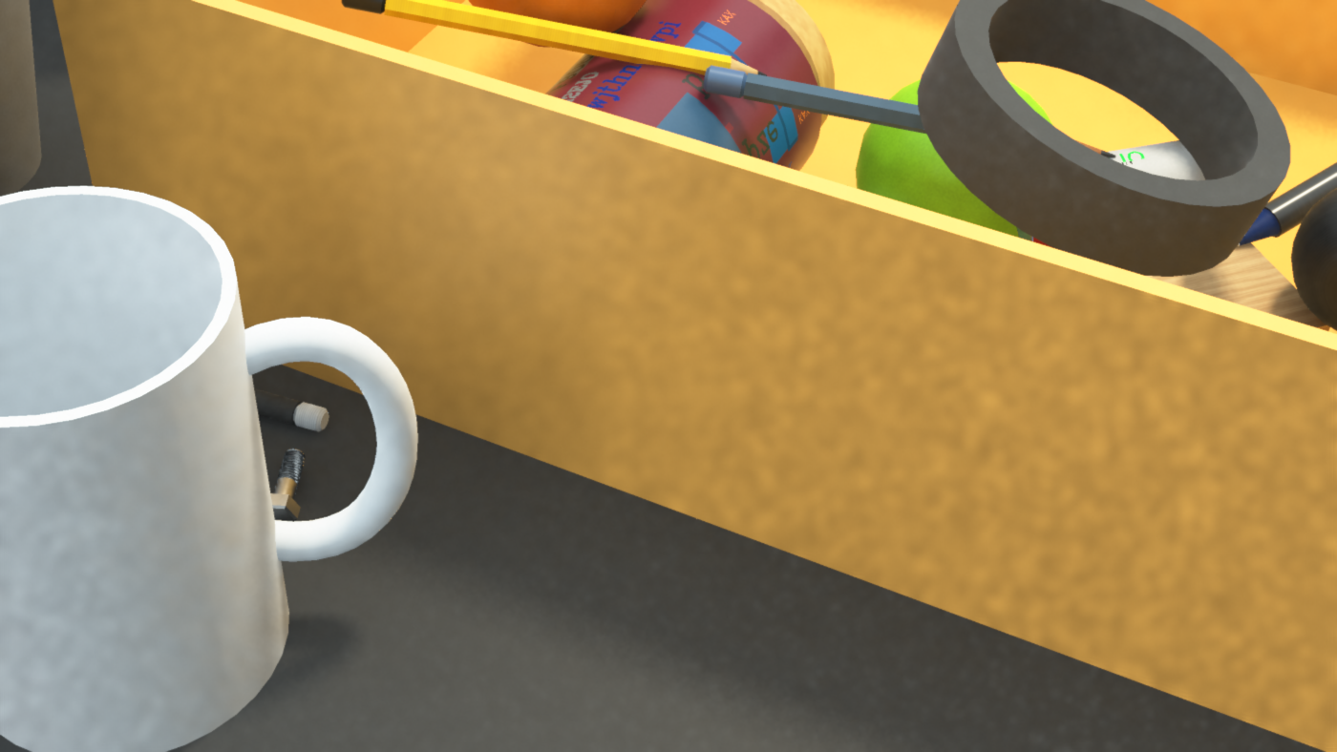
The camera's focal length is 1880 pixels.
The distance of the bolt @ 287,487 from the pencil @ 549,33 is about 0.146 meters.
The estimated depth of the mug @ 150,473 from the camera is 0.399 meters.
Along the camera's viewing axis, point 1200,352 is 0.410 meters out.
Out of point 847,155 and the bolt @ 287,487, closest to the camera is the bolt @ 287,487.
